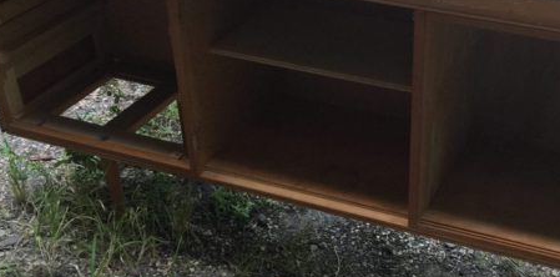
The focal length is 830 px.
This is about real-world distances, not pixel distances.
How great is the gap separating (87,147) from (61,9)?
18.2 inches

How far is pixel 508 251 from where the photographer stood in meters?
1.79

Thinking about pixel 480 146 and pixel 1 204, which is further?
pixel 1 204

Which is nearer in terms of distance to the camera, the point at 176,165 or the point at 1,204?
the point at 176,165

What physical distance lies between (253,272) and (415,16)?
0.94m

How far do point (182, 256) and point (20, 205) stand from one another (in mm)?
552

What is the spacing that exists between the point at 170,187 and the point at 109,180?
22 centimetres

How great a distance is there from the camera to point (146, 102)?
240 cm

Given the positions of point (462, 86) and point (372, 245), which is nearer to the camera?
point (462, 86)

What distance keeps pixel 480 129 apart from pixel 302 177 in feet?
1.62

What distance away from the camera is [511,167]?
2.03 m

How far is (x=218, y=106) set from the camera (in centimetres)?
211

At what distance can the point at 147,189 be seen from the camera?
2538 mm

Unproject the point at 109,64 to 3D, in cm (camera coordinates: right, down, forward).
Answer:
(-52, -23, 265)

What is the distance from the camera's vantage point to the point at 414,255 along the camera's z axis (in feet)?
7.48

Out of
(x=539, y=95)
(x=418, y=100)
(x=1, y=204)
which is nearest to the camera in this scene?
(x=418, y=100)

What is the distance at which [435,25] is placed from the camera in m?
1.61

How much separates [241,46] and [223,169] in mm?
313

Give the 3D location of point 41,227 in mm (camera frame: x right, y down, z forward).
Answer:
(-647, 245, 2409)

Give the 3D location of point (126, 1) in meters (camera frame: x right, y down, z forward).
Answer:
(-0.45, -0.40, 2.54)

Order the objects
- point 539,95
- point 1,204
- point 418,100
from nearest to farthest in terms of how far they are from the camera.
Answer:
point 418,100, point 539,95, point 1,204

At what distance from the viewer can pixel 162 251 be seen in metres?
2.35

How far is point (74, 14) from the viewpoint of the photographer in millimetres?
2479
